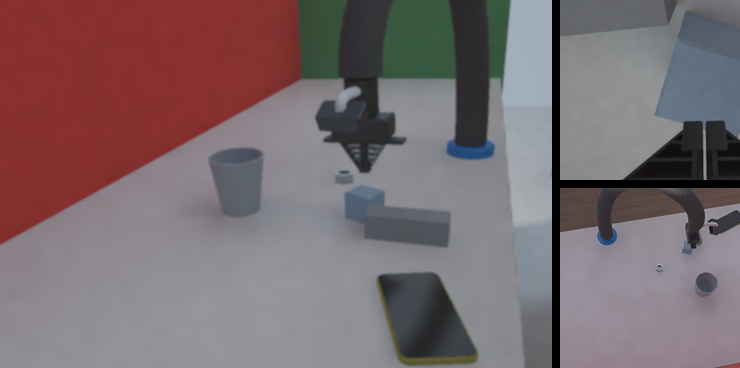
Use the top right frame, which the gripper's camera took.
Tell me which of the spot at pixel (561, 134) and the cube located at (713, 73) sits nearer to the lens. cube located at (713, 73)
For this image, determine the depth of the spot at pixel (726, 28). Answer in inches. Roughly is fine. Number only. 6
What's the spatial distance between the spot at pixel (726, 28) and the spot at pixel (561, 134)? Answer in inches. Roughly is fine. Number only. 5
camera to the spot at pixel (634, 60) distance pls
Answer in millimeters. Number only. 186
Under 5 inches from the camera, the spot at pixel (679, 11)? No
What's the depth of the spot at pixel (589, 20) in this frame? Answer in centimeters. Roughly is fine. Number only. 14
